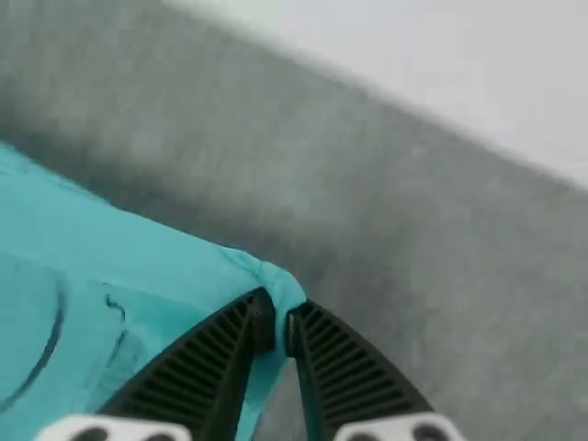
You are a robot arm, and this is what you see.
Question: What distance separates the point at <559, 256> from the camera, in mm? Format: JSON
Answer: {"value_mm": 305}

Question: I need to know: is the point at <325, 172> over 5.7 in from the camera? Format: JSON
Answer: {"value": true}

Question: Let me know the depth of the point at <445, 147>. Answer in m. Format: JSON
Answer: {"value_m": 0.304}

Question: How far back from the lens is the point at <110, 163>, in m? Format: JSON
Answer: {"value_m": 0.216}

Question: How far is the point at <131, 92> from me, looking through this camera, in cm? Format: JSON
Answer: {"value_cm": 23.2}

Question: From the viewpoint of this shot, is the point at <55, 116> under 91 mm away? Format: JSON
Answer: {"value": false}

